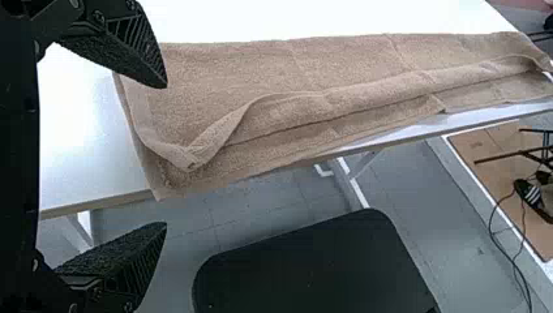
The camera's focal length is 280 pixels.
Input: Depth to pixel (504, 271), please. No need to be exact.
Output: Depth: 1335 millimeters.
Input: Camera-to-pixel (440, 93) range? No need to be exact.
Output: I'd estimate 423 millimeters.
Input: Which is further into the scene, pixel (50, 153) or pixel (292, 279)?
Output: Pixel (292, 279) lies farther out.
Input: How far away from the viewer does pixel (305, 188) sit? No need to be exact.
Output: Around 1245 millimeters.
